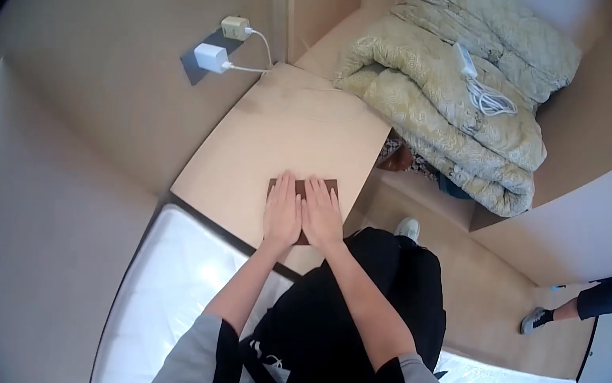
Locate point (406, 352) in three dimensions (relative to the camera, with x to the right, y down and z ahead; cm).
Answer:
(13.4, 21.4, 25.2)

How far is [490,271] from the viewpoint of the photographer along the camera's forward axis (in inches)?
35.83

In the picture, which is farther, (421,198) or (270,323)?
(421,198)

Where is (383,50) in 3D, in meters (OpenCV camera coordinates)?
(0.183, -0.343, 0.492)

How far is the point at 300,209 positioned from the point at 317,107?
0.912 ft

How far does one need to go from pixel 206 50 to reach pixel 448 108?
56.9 cm

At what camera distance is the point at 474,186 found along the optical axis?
1.938 feet

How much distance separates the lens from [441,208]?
99.8 centimetres

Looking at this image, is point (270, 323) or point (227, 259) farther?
point (227, 259)

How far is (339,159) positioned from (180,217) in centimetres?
39.9

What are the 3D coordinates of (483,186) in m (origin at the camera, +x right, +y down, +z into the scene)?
(0.524, -0.021, 0.576)

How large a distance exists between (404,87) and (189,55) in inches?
19.22

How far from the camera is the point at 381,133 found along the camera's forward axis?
60.1cm

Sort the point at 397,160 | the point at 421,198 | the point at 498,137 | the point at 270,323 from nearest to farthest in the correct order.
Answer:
the point at 270,323 → the point at 498,137 → the point at 397,160 → the point at 421,198

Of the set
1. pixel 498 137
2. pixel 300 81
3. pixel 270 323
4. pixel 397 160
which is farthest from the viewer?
pixel 397 160

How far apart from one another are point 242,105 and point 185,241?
39.0cm

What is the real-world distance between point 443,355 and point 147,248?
0.77 m

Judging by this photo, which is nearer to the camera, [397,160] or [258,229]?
[258,229]

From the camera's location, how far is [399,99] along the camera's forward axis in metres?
0.52

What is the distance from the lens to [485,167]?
527mm

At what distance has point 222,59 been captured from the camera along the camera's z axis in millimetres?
393

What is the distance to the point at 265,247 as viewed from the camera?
43.9 cm

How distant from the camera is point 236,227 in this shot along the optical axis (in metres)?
0.52
